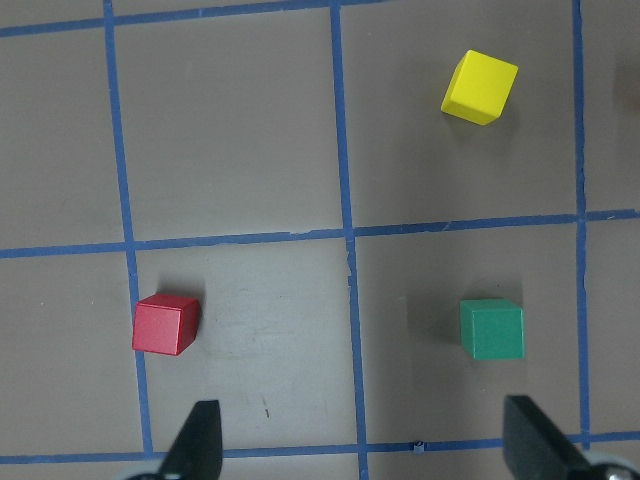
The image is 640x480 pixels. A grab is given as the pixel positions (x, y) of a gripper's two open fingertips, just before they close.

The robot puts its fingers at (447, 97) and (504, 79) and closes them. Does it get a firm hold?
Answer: No

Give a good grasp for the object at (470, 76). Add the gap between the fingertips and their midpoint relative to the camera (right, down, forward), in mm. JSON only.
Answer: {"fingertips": [[441, 79], [511, 102]], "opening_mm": 72, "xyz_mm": [148, -146, 448]}

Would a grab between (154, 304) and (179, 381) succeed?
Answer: No

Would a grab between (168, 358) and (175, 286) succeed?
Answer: Yes

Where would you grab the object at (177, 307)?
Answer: [[166, 280], [171, 363]]

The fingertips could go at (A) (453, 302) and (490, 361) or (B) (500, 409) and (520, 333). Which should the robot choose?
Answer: A

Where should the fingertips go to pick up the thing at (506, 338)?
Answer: [[486, 367], [491, 283]]

